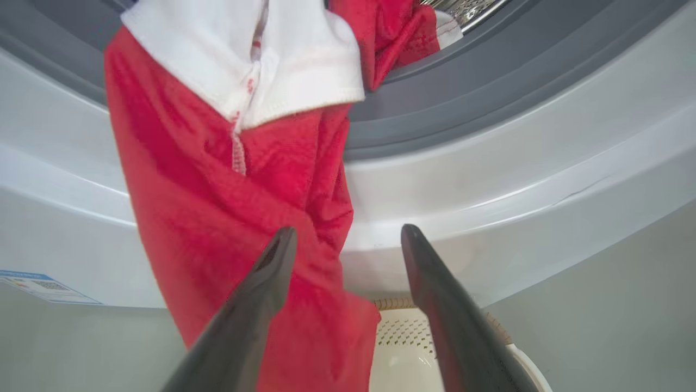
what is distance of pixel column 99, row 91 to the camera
131 mm.
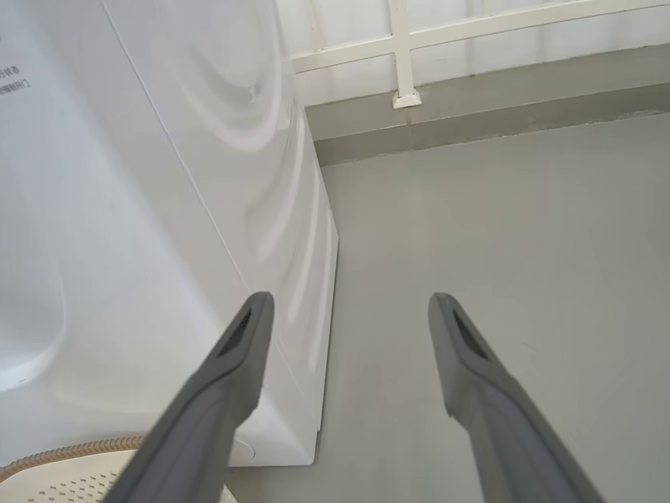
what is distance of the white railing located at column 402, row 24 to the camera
1020 mm.
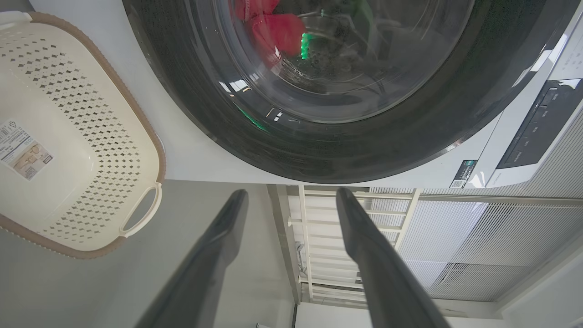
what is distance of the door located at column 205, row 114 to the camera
335 mm.
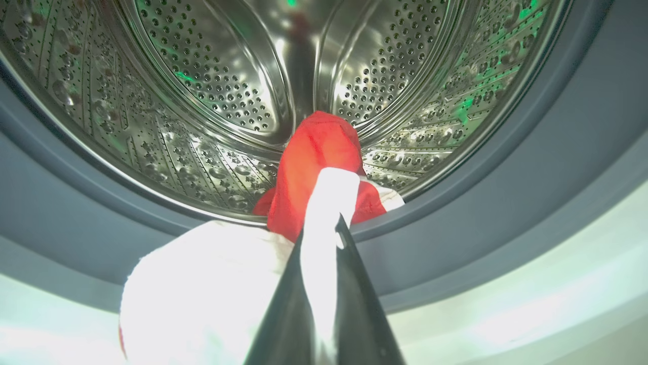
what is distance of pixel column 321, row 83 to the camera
389 mm.
